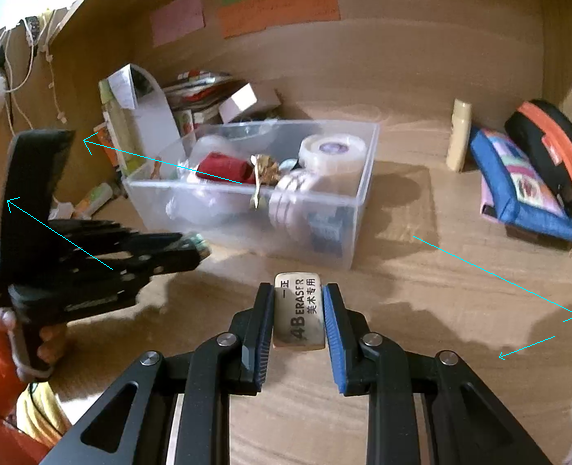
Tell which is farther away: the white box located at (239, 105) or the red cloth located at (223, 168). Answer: The white box
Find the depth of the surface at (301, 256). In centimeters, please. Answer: ~21.7 centimetres
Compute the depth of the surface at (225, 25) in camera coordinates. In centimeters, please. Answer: ~31.6 centimetres
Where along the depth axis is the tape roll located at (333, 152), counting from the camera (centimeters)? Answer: ~22.9 centimetres
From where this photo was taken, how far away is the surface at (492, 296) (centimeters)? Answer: ~15.2 centimetres
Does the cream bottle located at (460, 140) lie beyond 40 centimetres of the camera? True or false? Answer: False
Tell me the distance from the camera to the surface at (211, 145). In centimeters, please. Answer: ~30.2 centimetres
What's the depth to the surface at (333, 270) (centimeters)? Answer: ~20.8 centimetres
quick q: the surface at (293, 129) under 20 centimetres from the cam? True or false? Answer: False
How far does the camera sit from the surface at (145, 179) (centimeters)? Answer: ~26.6 centimetres
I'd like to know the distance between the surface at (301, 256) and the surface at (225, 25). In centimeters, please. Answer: ~40.5 centimetres
